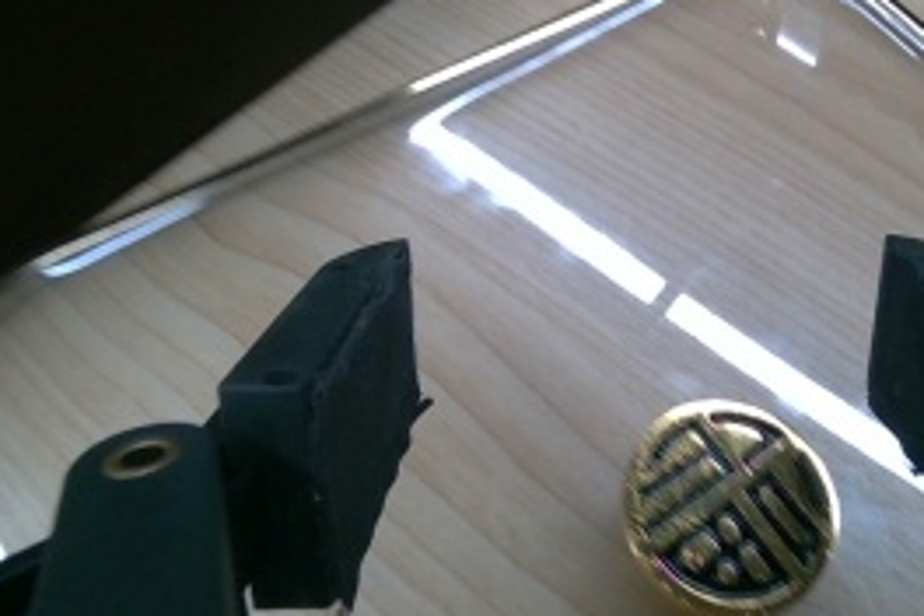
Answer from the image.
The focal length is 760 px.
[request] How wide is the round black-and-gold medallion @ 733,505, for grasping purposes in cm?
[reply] 3.1cm wide.
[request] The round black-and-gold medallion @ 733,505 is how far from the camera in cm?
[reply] The camera is 11.7cm from the round black-and-gold medallion @ 733,505.
